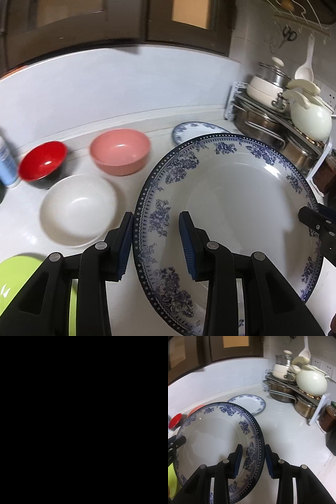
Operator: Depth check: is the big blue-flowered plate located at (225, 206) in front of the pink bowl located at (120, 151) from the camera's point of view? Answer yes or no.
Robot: Yes
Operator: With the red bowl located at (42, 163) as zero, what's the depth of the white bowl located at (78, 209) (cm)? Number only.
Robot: -3
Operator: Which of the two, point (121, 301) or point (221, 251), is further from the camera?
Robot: point (121, 301)
